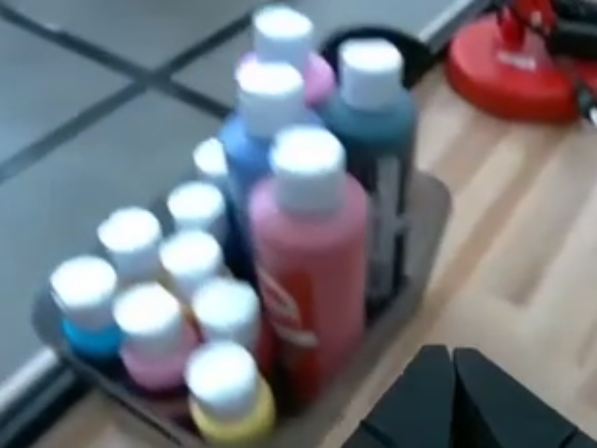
### Split the photo with one vertical cut so the white cap seen at [84, 276] and the pink bottle seen at [307, 204] land in different parts: is the white cap seen at [84, 276] in the right or left part?
left

### If the blue bottle seen at [369, 111] were nudged slightly to the left in the image, would the gap between it and the white cap seen at [84, 276] in the photo shrink?
yes

